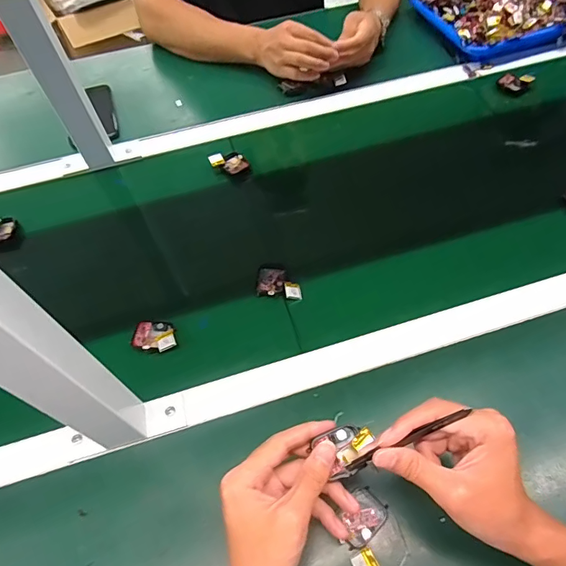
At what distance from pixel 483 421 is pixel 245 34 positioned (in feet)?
2.370

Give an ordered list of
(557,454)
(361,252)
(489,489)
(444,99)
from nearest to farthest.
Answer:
(489,489)
(557,454)
(444,99)
(361,252)

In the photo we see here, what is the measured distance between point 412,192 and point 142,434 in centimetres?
62.1

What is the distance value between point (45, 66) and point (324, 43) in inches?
15.25

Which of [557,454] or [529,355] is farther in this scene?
[529,355]

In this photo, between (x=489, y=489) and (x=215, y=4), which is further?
(x=215, y=4)

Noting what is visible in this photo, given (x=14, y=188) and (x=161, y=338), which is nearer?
(x=161, y=338)

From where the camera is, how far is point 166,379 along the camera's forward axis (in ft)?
1.576

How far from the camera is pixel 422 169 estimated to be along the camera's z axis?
78.3 centimetres

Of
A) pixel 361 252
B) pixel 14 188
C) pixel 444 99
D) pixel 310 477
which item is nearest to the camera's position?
pixel 310 477

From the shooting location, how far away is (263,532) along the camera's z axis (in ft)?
0.971

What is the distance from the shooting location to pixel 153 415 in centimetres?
45.0

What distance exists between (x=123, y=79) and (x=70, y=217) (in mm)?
305

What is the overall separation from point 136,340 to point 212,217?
18.84 inches

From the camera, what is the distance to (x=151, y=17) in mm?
838

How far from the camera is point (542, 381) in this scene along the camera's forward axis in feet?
1.434

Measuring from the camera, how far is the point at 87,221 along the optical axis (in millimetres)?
711

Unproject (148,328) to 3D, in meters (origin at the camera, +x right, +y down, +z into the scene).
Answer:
(-0.153, 0.054, 0.512)

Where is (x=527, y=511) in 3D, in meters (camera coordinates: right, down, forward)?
(0.176, 0.164, 0.294)

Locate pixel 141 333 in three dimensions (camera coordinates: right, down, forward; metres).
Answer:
(-0.160, 0.059, 0.510)

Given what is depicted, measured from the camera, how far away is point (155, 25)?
844 millimetres

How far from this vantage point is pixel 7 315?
26.8 cm

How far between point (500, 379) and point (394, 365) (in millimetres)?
109
